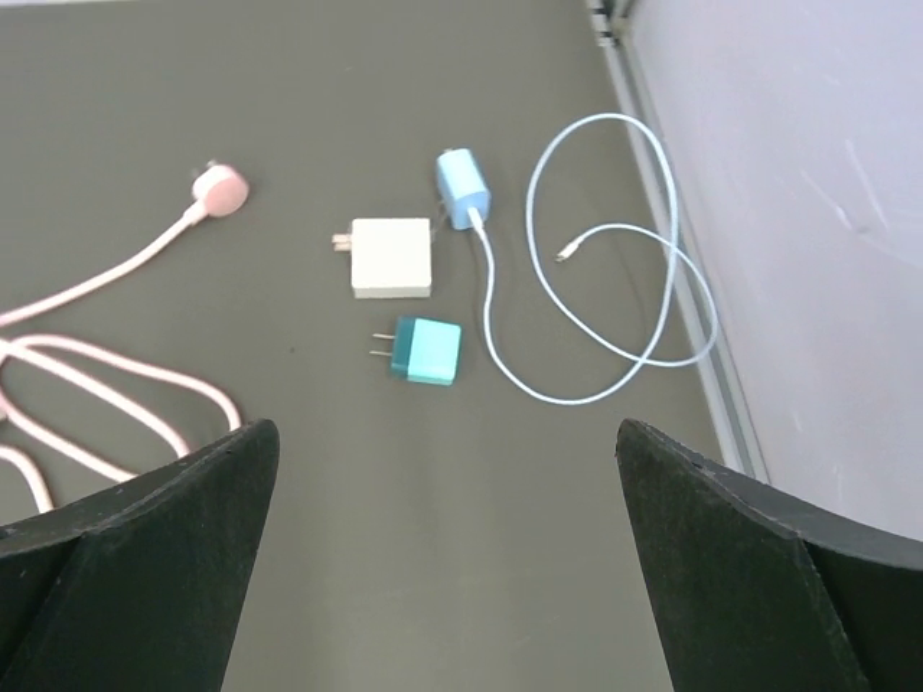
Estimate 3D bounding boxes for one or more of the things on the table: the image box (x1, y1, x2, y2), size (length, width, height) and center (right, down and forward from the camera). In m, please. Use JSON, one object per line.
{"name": "white power adapter", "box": [332, 218, 433, 298], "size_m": [0.073, 0.058, 0.031], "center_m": [-0.059, -0.061, 0.421]}
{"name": "blue charger with cable", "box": [436, 112, 718, 407], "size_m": [0.205, 0.168, 0.044], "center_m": [0.087, -0.066, 0.428]}

